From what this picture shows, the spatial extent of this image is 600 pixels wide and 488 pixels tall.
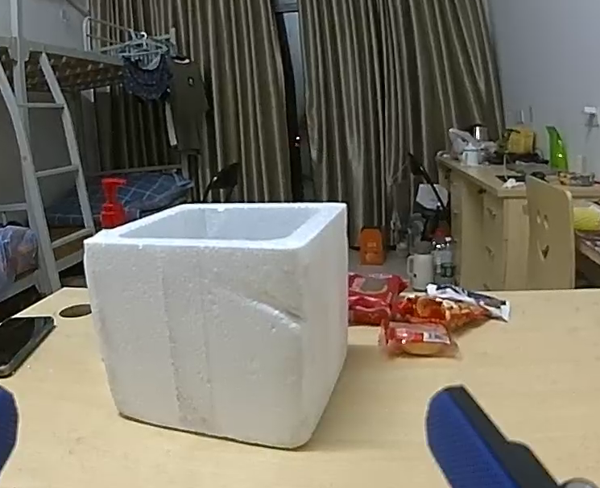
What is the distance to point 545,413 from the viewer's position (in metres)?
0.370

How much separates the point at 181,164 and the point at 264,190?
27.16 inches

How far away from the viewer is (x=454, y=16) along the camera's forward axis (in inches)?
132.68

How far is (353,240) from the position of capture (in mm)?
3830

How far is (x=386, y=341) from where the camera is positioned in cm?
50.0

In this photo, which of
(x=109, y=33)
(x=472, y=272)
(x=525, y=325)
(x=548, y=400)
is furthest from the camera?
(x=109, y=33)

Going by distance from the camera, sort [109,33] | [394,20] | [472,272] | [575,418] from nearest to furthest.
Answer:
1. [575,418]
2. [472,272]
3. [394,20]
4. [109,33]

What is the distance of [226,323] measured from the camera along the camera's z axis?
337 millimetres

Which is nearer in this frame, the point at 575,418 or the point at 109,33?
the point at 575,418

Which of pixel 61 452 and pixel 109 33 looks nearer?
pixel 61 452

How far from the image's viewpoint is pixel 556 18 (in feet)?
6.854

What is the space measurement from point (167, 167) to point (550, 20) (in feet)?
9.917

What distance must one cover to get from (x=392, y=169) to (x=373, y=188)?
0.207m

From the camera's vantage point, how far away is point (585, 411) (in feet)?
1.185

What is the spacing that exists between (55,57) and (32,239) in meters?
1.040

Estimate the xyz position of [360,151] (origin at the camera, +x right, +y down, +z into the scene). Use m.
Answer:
(0.464, -0.688, 3.670)

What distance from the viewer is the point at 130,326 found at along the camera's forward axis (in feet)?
1.185

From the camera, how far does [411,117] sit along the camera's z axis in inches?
142.20

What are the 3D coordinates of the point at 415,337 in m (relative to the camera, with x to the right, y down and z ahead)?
(0.120, 0.094, 0.491)

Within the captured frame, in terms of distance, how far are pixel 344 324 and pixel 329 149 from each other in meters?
3.379

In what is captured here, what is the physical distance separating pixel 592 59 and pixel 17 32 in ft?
8.220

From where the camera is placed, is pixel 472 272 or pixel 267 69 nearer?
pixel 472 272

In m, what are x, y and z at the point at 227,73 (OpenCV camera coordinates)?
(-0.547, -1.355, 3.738)
